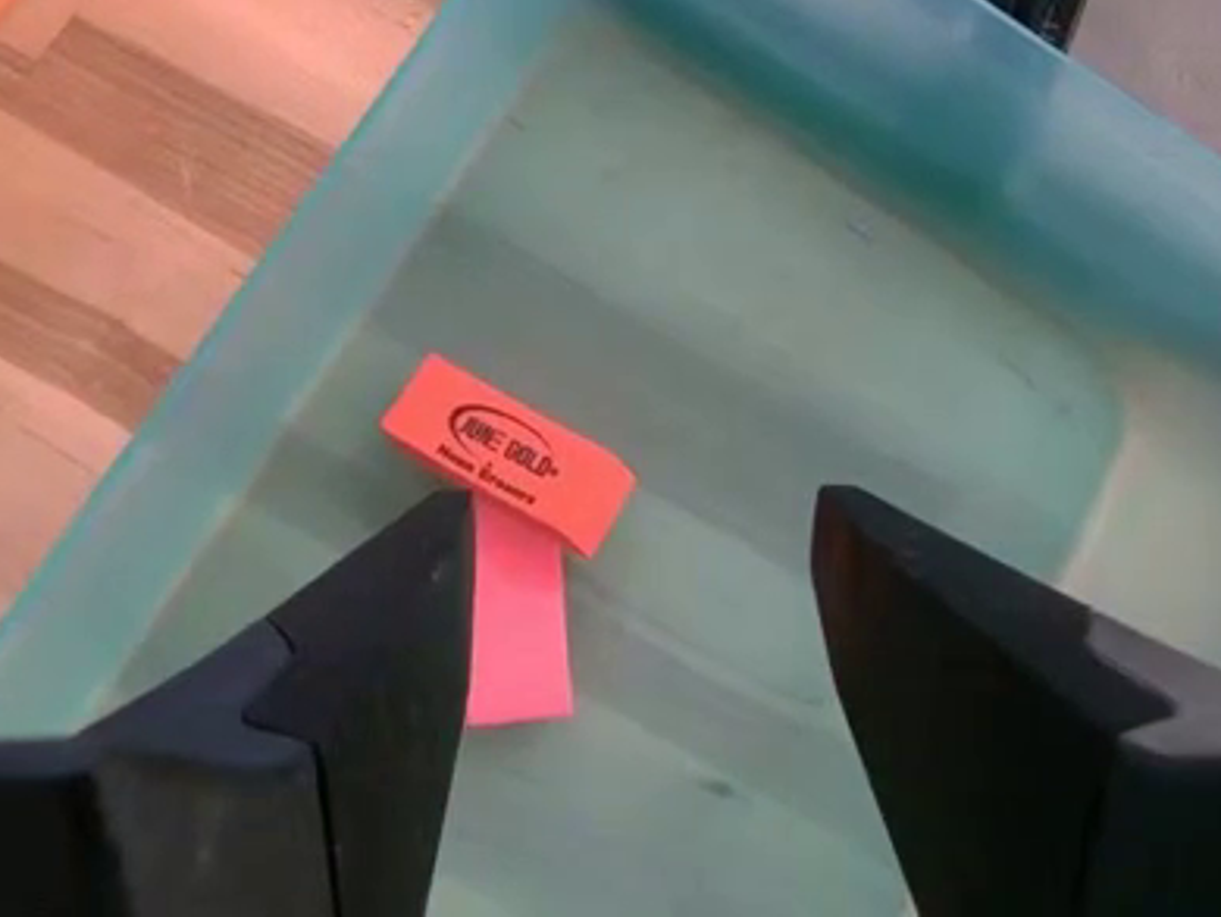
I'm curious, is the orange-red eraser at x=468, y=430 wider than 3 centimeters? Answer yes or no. No
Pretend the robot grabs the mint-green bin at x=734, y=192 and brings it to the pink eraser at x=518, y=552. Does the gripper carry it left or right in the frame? left
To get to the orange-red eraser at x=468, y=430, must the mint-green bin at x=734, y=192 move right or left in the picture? left
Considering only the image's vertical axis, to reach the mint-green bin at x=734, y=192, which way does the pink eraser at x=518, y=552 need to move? up
